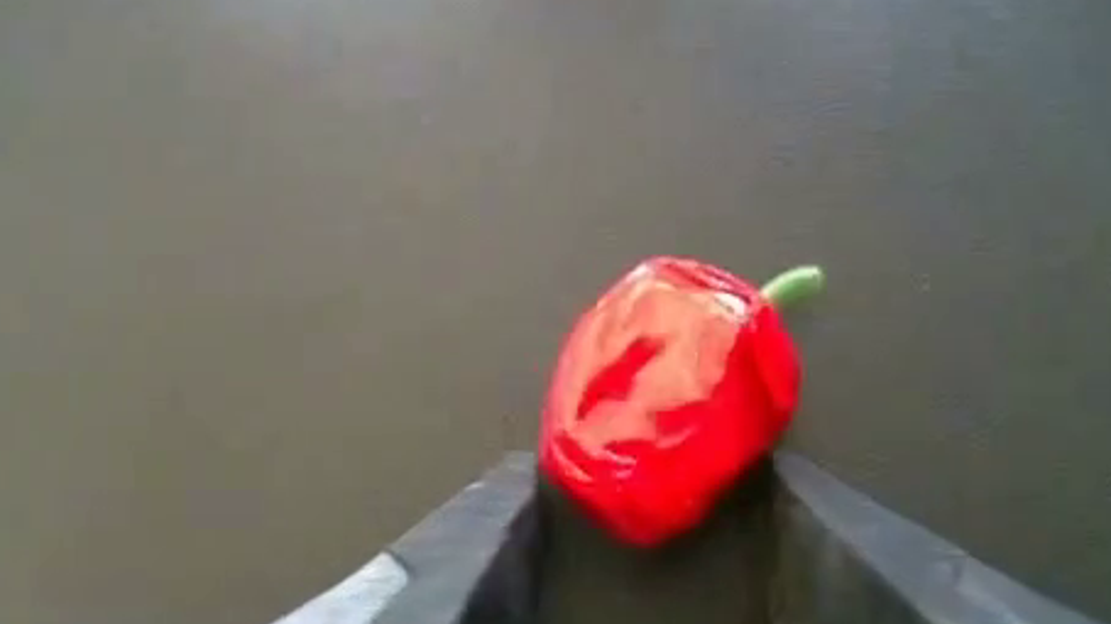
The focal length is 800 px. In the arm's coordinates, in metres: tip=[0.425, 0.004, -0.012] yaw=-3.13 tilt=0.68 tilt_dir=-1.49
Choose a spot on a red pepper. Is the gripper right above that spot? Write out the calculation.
Red pepper: at (671, 395)
Where the gripper would land: (658, 488)
Offset right in the picture: about 0.002 m
Offset up in the picture: about 0.008 m
Picture right, in the arm's axes = (cos(yaw), sin(yaw)) = (cos(-3.13), sin(-3.13)) = (-1.000, -0.012)
Picture up, in the arm's axes = (-sin(yaw), cos(yaw)) = (0.012, -1.000)
Move = offset right * picture right + offset up * picture up = 0.002 * (-1.000, -0.012) + 0.008 * (0.012, -1.000) = (-0.002, -0.008) m
Target = tip + move = (0.425, 0.004) + (-0.002, -0.008) = (0.423, -0.004) m
Distance to move = sqrt((-0.002)^2 + (-0.008)^2) = 0.008 m
Lined up (within 0.02 m)? 0.008 < 0.02, so yes
